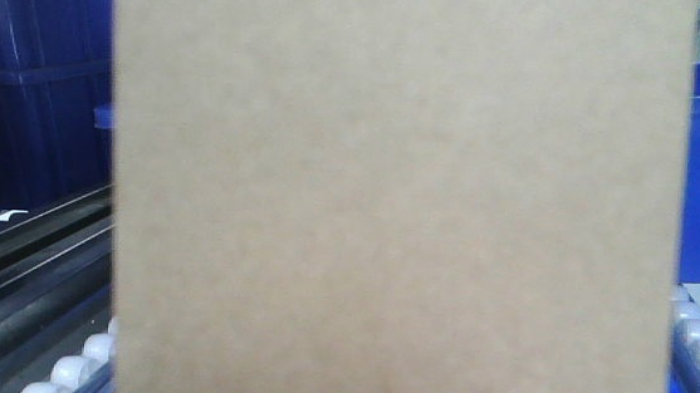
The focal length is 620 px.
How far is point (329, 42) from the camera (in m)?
0.06
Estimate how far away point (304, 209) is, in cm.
6.7
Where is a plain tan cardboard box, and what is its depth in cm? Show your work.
Position in the image: (397, 211)
Edge pixels: (117, 298), (666, 300)
Span in the image = sqrt((666 - 117)**2 + (300 - 298)**2) = 549 px
Real span ~ 6.0 cm
Distance = focal length * real span / span in the image = 620 * 6.0 / 549 = 6.8 cm
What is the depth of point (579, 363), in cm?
6.8
